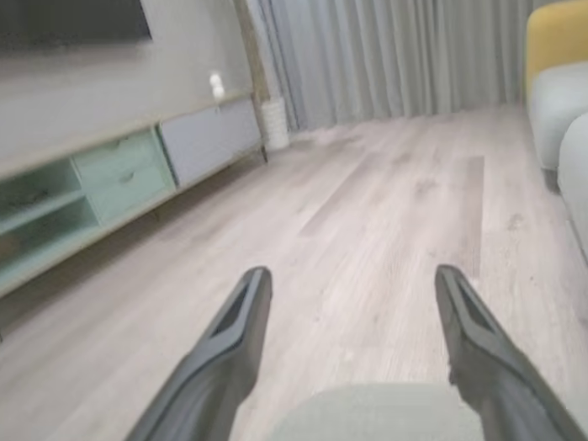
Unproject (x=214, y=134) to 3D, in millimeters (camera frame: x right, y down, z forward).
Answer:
(-446, -490, 2466)

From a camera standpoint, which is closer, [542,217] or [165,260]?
[542,217]

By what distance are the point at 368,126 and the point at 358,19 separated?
0.859 metres

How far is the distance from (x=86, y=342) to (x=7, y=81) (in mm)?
1243

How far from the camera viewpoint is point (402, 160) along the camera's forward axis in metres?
2.353

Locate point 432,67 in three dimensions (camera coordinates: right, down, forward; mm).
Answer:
(1130, -1248, 3298)

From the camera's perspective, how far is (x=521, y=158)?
1.938 metres

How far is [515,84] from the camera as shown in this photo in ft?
10.137

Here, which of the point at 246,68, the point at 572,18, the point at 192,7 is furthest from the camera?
the point at 246,68

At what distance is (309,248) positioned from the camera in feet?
5.184

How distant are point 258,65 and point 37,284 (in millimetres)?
2071

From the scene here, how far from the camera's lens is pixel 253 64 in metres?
3.128

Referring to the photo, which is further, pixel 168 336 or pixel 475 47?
pixel 475 47

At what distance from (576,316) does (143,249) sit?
1.731 meters

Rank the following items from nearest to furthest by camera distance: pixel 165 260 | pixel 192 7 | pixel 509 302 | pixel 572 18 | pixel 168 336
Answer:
1. pixel 509 302
2. pixel 168 336
3. pixel 165 260
4. pixel 572 18
5. pixel 192 7

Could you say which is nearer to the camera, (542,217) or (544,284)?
(544,284)

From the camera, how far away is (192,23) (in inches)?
114.41

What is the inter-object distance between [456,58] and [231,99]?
184.3 cm

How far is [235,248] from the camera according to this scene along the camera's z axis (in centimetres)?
174.3

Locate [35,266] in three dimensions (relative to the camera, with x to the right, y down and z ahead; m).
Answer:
(-0.918, 0.167, 1.582)

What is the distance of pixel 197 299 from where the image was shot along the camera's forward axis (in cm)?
142.9

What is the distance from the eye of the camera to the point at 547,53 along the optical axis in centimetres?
221.6

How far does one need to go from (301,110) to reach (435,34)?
1326mm
